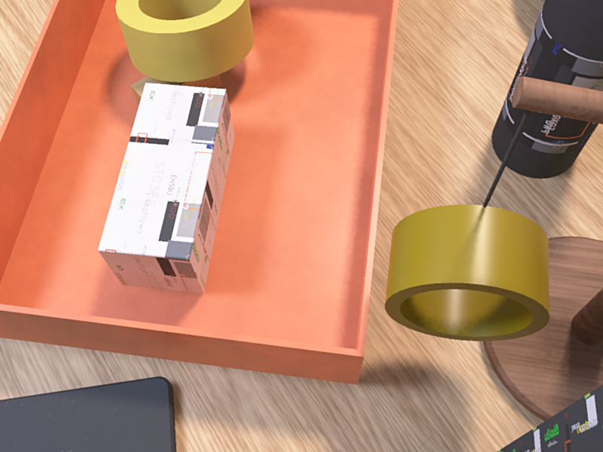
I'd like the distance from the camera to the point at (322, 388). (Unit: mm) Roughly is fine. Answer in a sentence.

Its depth is about 495 mm.

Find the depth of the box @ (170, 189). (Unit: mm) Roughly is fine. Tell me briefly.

About 496 mm from the camera.

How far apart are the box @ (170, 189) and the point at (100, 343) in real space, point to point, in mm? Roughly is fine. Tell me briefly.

approx 127 mm

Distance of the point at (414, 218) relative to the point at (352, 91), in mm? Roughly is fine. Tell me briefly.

Approximately 264 mm.

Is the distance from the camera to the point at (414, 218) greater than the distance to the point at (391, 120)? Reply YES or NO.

NO

